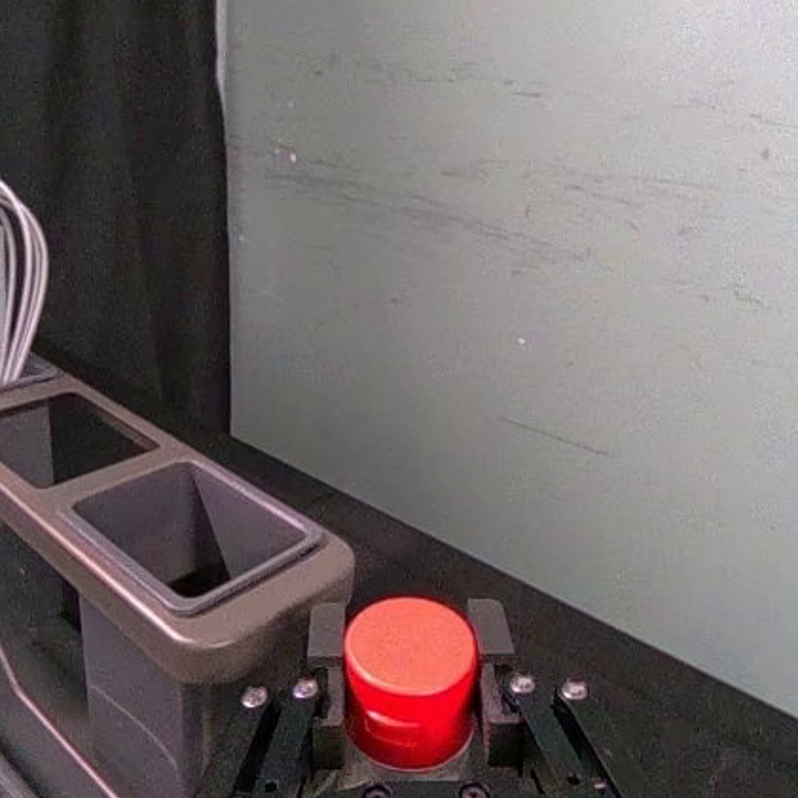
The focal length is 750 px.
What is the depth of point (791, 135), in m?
0.584
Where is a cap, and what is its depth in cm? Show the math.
Pixel: (408, 664)
Opposite edges: (345, 683), (476, 683)
Apparent size = 476 − 345 = 131 px
Physical size ≈ 2.4 cm
Depth = focal length × physical size ÷ apparent size = 750 × 2.4 ÷ 131 = 13.7 cm
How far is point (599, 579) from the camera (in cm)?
79.7
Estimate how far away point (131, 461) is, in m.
0.249
